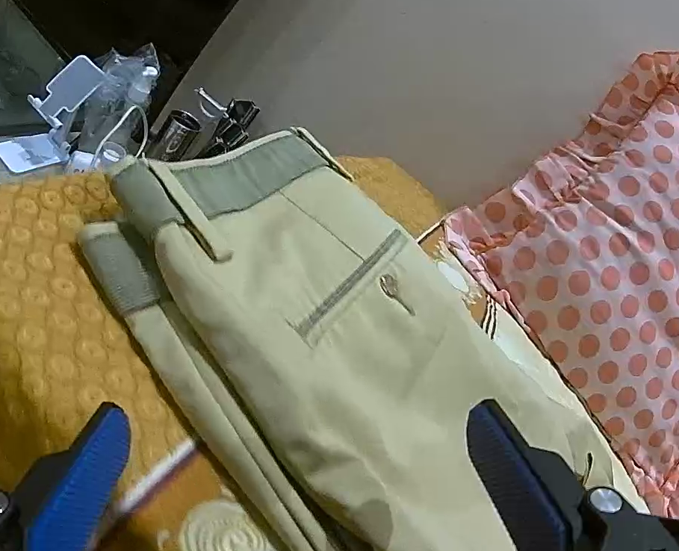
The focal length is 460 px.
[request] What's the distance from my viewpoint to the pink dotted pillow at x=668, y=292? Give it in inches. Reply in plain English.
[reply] That's 18.2 inches.
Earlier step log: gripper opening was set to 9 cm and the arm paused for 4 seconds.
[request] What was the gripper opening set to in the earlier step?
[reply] 9 cm
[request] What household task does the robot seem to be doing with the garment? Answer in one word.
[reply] Folding
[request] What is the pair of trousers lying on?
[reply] The trousers are lying on a patterned orange-yellow bedspread.
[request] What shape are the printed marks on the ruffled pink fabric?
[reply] The printed marks are round dots.
